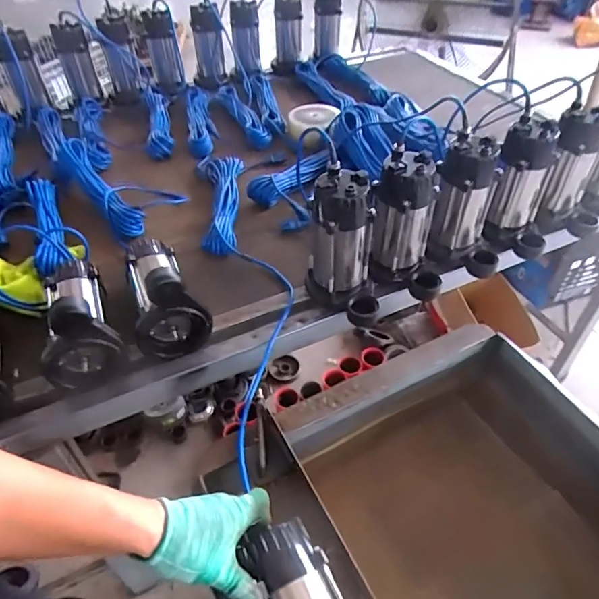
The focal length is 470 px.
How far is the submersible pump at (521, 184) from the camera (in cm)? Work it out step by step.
Edges: (536, 118), (509, 247)
Physical span ≈ 25.5 cm
Span in the image = √((536 - 509)² + (247 - 118)²) = 132 px
Depth = focal length × physical span / span in the image = 470 × 25.5 / 132 = 90.8 cm
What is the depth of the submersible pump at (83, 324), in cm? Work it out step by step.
Edges: (79, 260), (79, 389)
Physical span ≈ 21.1 cm
Span in the image = 389 - 260 = 129 px
Depth = focal length × physical span / span in the image = 470 × 21.1 / 129 = 76.9 cm
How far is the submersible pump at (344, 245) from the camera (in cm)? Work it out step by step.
Edges: (337, 161), (331, 308)
Physical span ≈ 24.5 cm
Span in the image = √((337 - 331)² + (308 - 161)²) = 147 px
Depth = focal length × physical span / span in the image = 470 × 24.5 / 147 = 78.3 cm
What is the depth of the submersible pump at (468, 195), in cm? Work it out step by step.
Edges: (493, 138), (471, 272)
Physical span ≈ 25.4 cm
Span in the image = √((493 - 471)² + (272 - 138)²) = 136 px
Depth = focal length × physical span / span in the image = 470 × 25.4 / 136 = 87.8 cm
